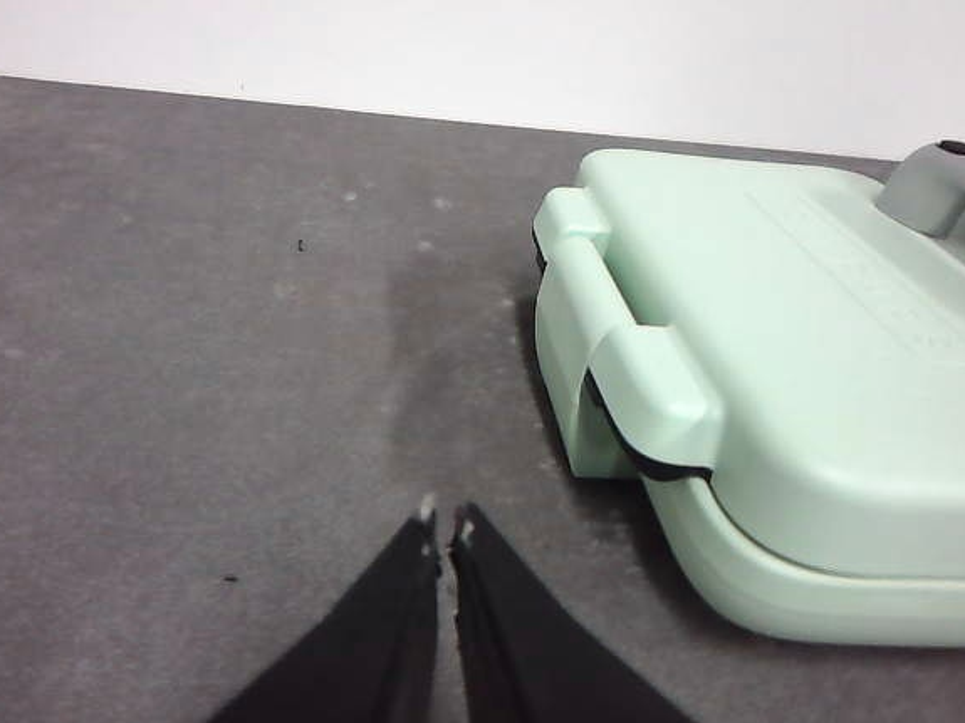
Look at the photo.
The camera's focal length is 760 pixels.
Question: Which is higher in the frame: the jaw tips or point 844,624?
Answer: The jaw tips

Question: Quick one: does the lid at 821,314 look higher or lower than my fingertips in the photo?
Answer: Higher

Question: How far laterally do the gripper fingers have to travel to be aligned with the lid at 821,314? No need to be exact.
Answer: Right by 13 cm

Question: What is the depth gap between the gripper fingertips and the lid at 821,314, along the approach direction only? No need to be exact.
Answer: 15 cm

